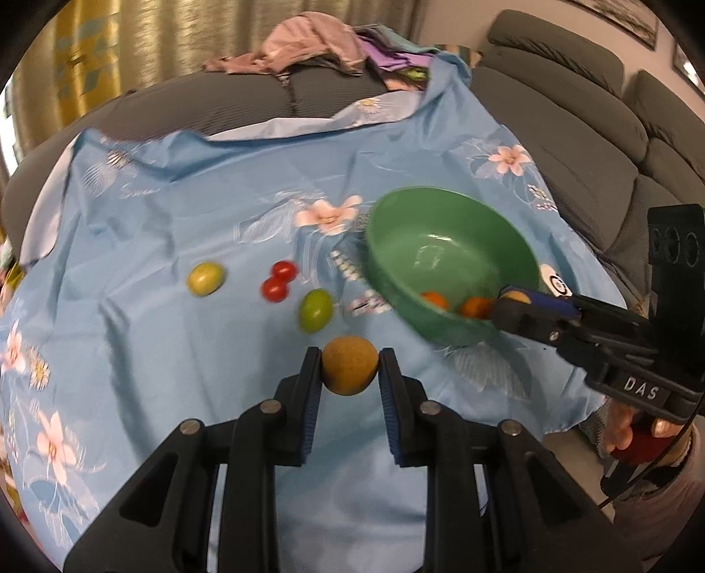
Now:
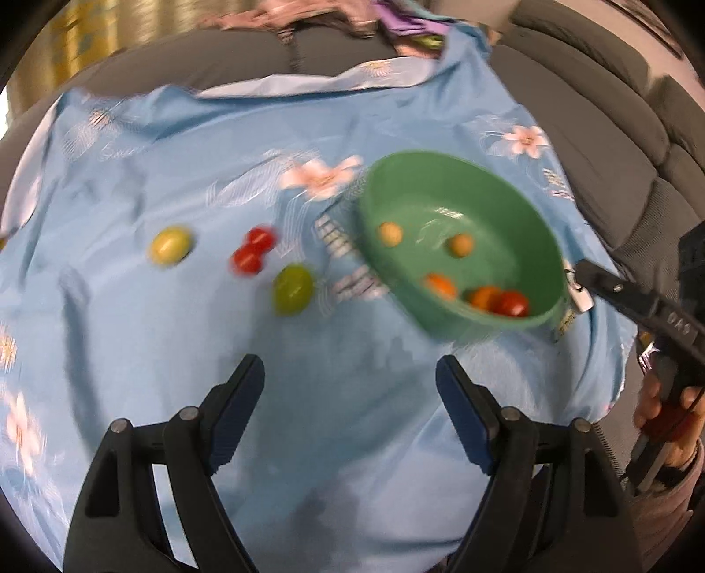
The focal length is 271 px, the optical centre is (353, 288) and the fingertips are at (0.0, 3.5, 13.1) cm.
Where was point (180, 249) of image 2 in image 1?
[215, 281]
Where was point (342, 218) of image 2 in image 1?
[350, 251]
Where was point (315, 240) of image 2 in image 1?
[330, 270]
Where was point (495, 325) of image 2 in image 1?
[483, 330]
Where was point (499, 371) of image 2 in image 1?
[489, 368]
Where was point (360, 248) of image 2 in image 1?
[367, 275]
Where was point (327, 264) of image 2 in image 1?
[341, 288]
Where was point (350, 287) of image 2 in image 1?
[361, 306]
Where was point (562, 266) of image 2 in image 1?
[541, 274]
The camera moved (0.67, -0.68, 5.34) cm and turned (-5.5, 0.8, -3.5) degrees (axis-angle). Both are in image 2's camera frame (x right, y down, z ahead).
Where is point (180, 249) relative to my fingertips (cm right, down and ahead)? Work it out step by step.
Match in image 1: (215, 281)
Lens distortion: too large to triangulate
Estimated depth: about 21.5 cm
Right of the camera: about -16.3 cm
Down from the camera: about -3.6 cm
Offset = (right, down, depth) - fingertips = (-16.3, -3.6, 21.5) - (0.0, 3.5, 13.1) = (-16.3, -7.1, 8.4) cm
Would the fingertips close on that exact spot? no
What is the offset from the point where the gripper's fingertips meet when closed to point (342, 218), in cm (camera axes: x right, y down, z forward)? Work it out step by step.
Match in image 1: (350, 251)
Lens distortion: small
Corrected for the turn = (350, 251) rotated by (5.5, -0.8, 3.5) degrees = (349, 224)
Shift in x = 349 - 342 = 7 px, too small to triangulate
Estimated depth: about 25.0 cm
Right of the camera: about -1.1 cm
Down from the camera: about -6.6 cm
Offset = (right, down, depth) - fingertips = (-1.1, -6.6, 25.0) - (0.0, 3.5, 13.1) = (-1.1, -10.1, 11.9) cm
Would the fingertips close on that exact spot? no
